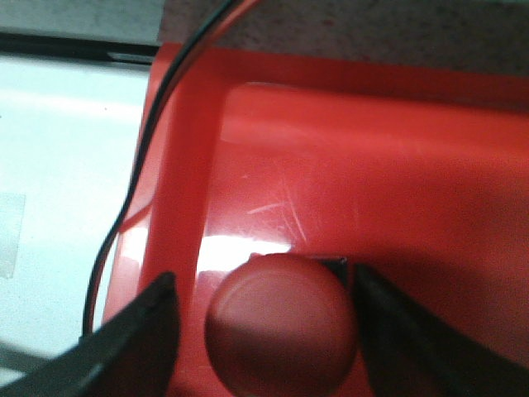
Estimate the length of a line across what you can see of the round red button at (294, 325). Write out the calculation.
True size ≈ 3.7 cm
Endpoints: (205, 325), (355, 325)
Size in pixels = 355 − 205 = 150 px
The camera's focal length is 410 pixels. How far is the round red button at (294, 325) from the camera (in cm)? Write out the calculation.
Distance = focal length × true size / size in pixels = 410 × 3.7 / 150 = 10.1 cm
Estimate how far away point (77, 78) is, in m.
0.20
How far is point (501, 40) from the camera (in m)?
0.11
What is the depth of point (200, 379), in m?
0.17
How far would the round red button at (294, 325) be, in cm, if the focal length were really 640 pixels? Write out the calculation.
Distance = focal length × true size / size in pixels = 640 × 3.7 / 150 = 15.8 cm
